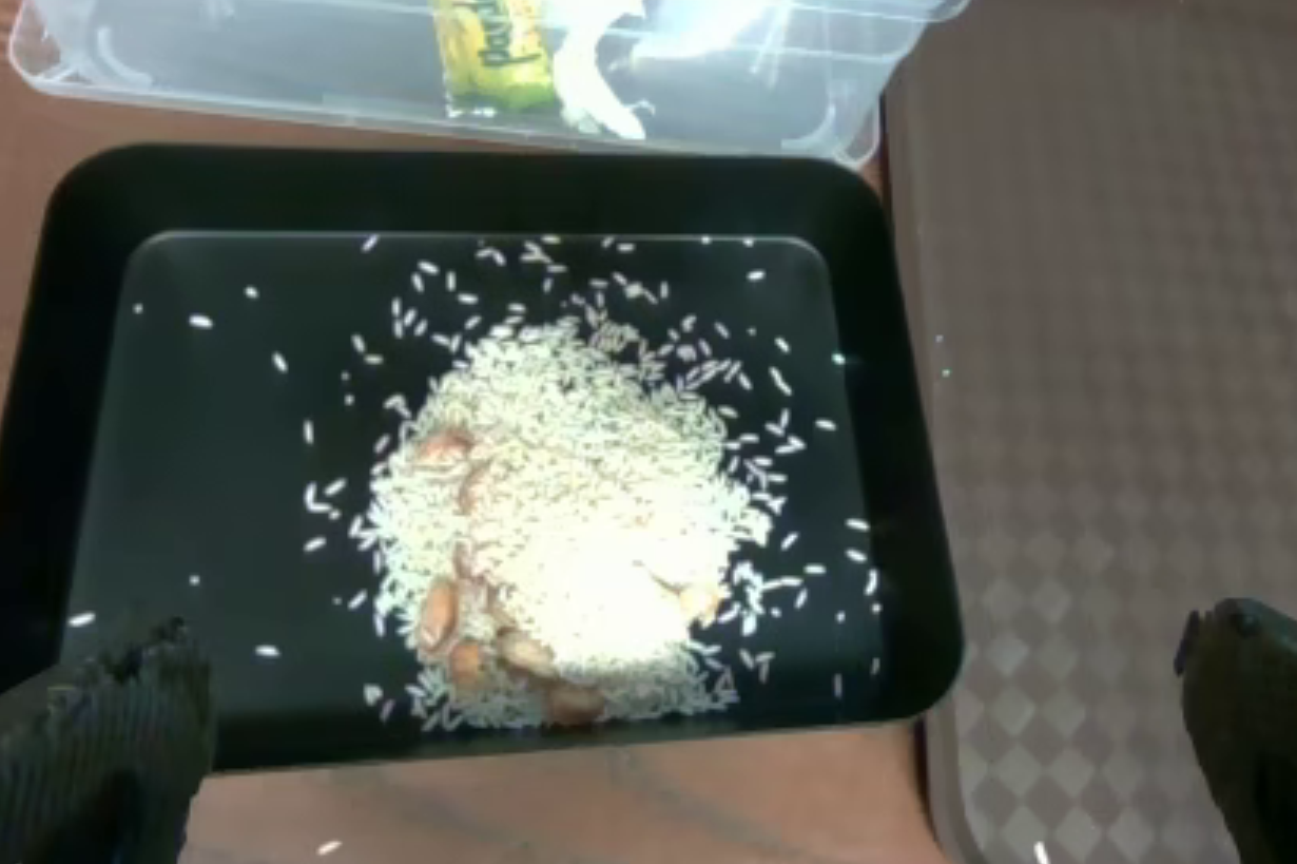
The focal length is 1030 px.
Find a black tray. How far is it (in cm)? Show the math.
Pixel: (150, 523)
Edges: (450, 753), (463, 155)
Size in the image = sqrt((463 - 450)^2 + (753 - 155)^2) = 598 px
True size: about 19.1 cm
Distance = focal length * true size / size in the image = 1030 * 19.1 / 598 = 32.9 cm
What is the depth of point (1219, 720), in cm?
8.6
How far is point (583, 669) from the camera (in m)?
0.308
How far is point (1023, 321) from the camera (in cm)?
39.6
